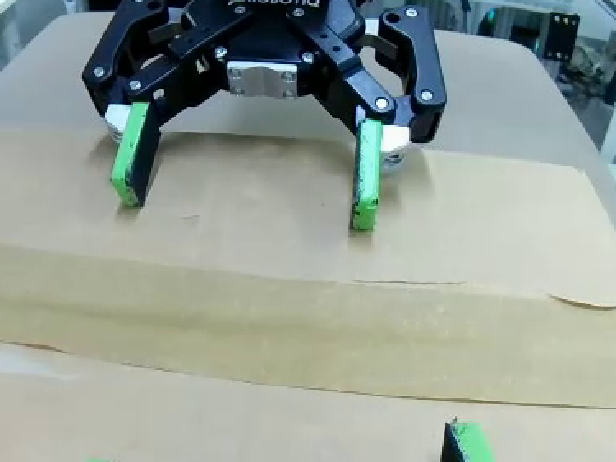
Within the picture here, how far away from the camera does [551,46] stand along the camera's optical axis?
1.524 m

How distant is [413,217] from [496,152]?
27.5cm

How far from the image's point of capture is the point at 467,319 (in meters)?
0.199

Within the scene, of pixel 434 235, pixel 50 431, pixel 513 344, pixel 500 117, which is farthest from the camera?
pixel 500 117

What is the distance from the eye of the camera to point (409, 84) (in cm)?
25.0

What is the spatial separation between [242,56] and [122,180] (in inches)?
2.98

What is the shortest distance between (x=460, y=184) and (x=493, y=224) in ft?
0.093

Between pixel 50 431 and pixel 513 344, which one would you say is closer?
pixel 50 431

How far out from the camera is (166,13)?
256 millimetres

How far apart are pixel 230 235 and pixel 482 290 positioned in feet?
0.313

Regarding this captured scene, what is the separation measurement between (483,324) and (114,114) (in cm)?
16.6

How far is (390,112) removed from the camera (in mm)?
231

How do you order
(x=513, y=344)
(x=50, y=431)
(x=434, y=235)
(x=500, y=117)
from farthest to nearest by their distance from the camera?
1. (x=500, y=117)
2. (x=434, y=235)
3. (x=513, y=344)
4. (x=50, y=431)

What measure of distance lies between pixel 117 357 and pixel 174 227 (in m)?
0.065

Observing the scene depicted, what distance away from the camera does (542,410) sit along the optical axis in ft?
0.565

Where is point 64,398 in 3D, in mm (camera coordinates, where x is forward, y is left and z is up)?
(161, 71, -49)

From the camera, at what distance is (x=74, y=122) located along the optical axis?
1.550 feet

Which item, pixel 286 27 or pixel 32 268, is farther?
pixel 286 27

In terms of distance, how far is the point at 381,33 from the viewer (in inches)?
10.29

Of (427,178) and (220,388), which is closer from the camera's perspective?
(220,388)

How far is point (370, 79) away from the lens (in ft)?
0.782

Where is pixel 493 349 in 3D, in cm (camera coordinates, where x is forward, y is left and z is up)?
(19.0, -6.2, -3.8)

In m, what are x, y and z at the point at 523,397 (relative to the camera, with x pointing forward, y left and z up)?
(0.175, -0.069, -0.051)
